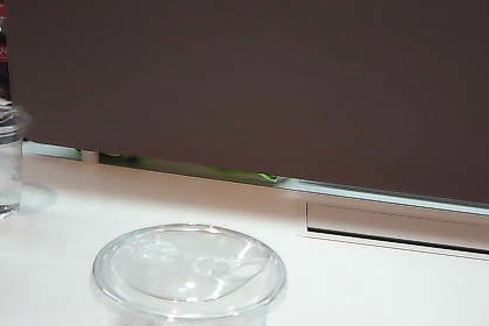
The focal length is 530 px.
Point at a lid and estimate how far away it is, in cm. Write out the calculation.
Pixel: (175, 271)
Edge pixels: (93, 272), (284, 272)
Size in pixels = 284 - 93 = 191 px
True size ≈ 9.1 cm
Distance from the camera = focal length × true size / size in pixels = 530 × 9.1 / 191 = 25.3 cm
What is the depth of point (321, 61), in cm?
68.2
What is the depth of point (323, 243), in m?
0.632
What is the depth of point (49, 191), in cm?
65.0
